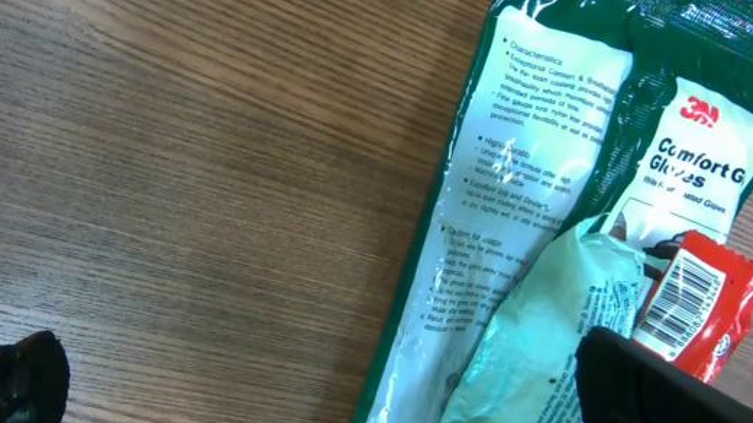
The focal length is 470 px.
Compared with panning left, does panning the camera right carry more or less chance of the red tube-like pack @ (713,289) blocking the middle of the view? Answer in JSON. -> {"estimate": "more"}
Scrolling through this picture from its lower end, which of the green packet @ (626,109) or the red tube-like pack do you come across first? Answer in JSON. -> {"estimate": "the red tube-like pack"}
